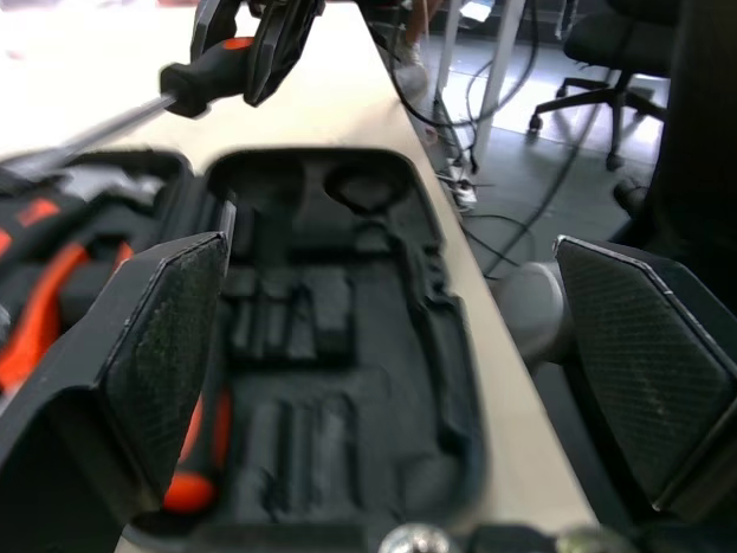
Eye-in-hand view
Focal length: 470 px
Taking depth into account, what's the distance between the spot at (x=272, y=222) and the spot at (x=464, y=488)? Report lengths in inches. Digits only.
7.2
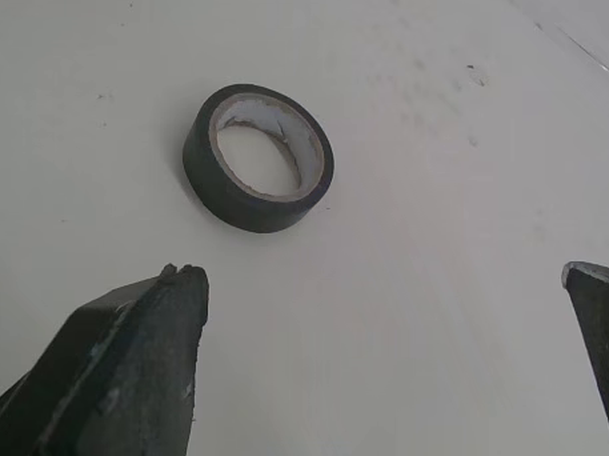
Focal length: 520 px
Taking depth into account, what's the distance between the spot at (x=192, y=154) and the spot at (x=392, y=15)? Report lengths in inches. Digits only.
6.2
